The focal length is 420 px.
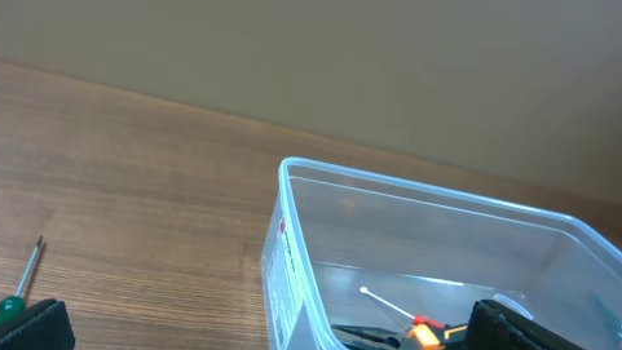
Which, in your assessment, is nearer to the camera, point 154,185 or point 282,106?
point 154,185

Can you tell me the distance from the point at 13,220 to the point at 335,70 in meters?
0.442

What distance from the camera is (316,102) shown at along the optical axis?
0.626 meters

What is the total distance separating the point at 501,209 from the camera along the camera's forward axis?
40.3cm

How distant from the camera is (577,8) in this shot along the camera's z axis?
0.623 meters

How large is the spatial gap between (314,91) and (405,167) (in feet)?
0.604

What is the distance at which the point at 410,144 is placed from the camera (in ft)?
2.290

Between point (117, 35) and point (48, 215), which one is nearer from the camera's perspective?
point (48, 215)

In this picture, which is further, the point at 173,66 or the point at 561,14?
the point at 561,14

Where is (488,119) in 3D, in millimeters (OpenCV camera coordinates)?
(282, -89, 698)

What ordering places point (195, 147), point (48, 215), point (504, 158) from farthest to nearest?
point (504, 158) > point (195, 147) > point (48, 215)

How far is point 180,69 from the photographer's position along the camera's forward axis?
561mm

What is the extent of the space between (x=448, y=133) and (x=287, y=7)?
332 mm

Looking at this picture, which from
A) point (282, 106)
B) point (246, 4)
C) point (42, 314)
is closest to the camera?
point (42, 314)

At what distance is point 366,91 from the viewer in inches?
24.85

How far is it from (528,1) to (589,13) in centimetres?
10.0

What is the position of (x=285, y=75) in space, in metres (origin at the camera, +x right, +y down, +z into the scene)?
(-0.038, -0.141, 0.595)

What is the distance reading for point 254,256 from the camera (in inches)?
14.44

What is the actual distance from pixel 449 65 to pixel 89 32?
50.1 centimetres

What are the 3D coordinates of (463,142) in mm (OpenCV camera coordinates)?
(249, -53, 715)

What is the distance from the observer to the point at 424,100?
2.158 ft

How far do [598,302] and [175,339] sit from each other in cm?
36.4

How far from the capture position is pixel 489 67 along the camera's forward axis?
649 millimetres
